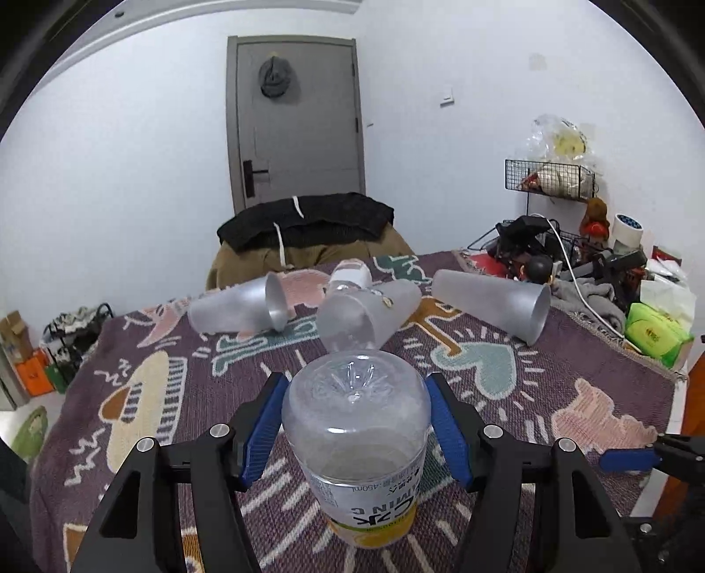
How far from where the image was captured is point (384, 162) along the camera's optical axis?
148.6 centimetres

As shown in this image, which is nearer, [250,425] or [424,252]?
[250,425]

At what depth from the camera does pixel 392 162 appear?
4.637 ft

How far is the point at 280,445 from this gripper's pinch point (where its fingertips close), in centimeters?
14.1

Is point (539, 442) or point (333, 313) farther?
point (333, 313)

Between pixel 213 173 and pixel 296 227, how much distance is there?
1102mm

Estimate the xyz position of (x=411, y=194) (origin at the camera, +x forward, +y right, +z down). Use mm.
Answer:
(1354, 304, -603)

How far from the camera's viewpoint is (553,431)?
0.189 meters

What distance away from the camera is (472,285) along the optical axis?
37.6 cm

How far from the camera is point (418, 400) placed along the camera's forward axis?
0.097m

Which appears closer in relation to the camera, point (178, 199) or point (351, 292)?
point (351, 292)

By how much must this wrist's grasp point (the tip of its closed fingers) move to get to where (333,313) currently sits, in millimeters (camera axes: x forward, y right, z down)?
(175, -24, -27)

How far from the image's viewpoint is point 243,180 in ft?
4.667

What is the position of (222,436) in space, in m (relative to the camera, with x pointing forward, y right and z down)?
(0.070, -0.041, 0.040)

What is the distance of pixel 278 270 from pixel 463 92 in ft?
3.359

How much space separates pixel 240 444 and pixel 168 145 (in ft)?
5.927

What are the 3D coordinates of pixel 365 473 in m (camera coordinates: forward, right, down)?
(0.084, 0.004, 0.060)

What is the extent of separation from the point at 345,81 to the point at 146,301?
200.1 cm

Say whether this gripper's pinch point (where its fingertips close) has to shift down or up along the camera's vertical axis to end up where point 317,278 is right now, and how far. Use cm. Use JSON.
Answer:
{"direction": "up", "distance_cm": 8.7}

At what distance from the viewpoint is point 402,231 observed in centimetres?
152.6

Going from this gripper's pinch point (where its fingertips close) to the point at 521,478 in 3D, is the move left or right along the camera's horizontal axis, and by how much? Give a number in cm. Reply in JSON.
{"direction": "right", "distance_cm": 4.5}

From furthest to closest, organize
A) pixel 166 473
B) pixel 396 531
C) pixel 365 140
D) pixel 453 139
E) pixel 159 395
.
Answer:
pixel 365 140 > pixel 453 139 > pixel 159 395 > pixel 396 531 > pixel 166 473

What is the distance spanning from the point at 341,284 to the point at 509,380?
0.260 m

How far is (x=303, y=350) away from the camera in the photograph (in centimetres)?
34.9

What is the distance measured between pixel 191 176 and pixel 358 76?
1304 mm

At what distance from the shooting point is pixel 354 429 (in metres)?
0.086

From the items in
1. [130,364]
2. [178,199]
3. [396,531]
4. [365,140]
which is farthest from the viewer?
[365,140]
